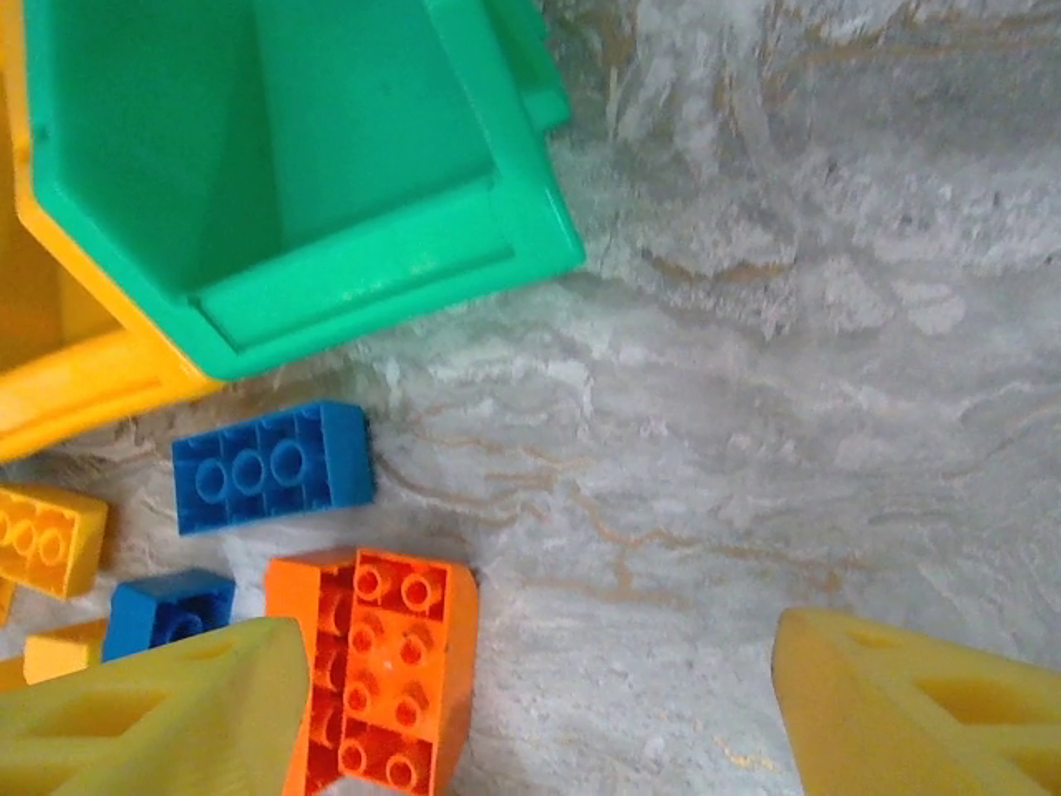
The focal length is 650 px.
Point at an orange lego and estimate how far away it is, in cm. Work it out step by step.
Position in the image: (50, 526)
Edges: (37, 588), (56, 489)
Apparent size = √((56 − 37)² + (588 − 489)²) = 101 px
Actual size ≈ 3.7 cm
Depth = focal length × actual size ÷ apparent size = 650 × 3.7 ÷ 101 = 23.8 cm
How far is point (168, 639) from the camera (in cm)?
20.8
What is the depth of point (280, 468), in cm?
19.6
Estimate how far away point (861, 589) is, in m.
0.153
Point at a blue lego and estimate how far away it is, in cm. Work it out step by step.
Position in the image: (300, 460)
Edges: (262, 416), (279, 516)
Apparent size = √((279 − 262)² + (516 − 416)²) = 101 px
Actual size ≈ 3.1 cm
Depth = focal length × actual size ÷ apparent size = 650 × 3.1 ÷ 101 = 20.0 cm
